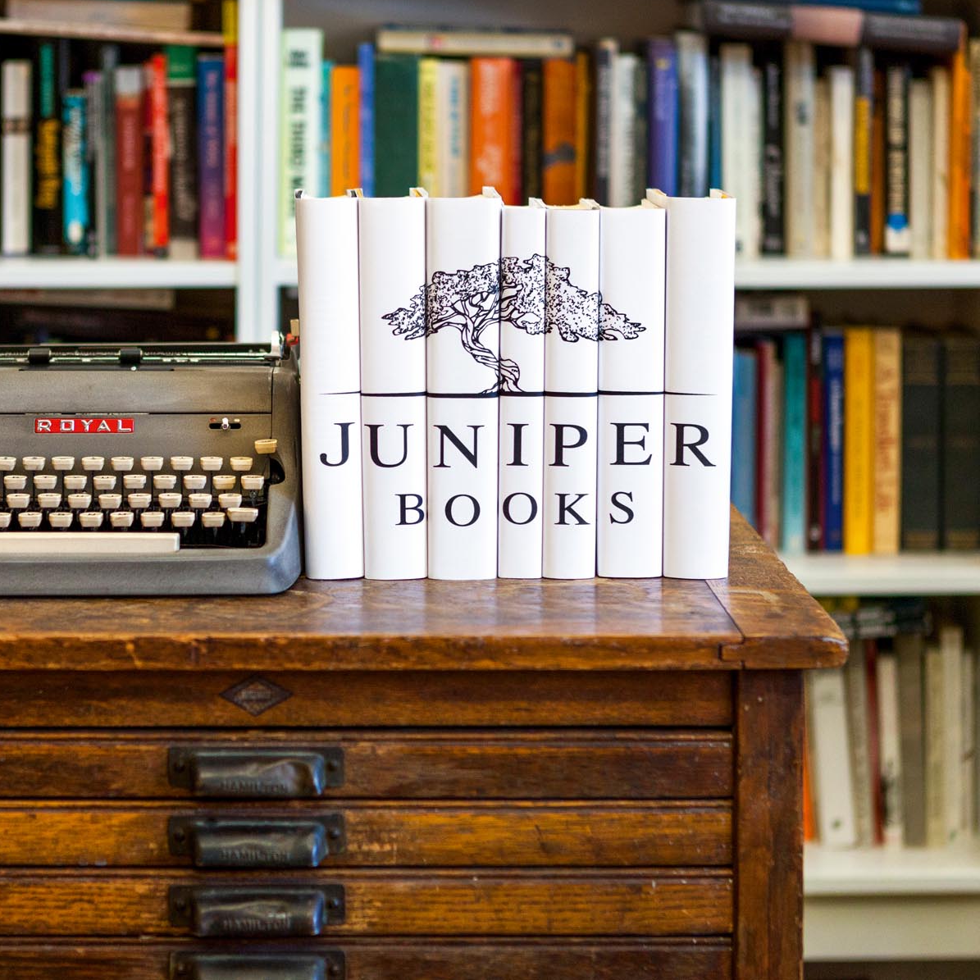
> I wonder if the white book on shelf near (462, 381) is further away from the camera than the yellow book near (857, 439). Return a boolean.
False
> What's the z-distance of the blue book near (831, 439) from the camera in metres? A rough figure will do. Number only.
2.2
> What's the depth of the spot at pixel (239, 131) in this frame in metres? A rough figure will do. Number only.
2.1
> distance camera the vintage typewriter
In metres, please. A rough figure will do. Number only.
1.6
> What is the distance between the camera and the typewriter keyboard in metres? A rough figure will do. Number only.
1.6
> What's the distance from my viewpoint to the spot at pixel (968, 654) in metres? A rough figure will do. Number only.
2.3
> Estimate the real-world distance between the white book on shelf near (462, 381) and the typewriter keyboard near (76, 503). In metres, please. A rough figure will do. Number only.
0.3
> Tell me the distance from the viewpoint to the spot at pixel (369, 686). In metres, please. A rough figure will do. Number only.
1.5
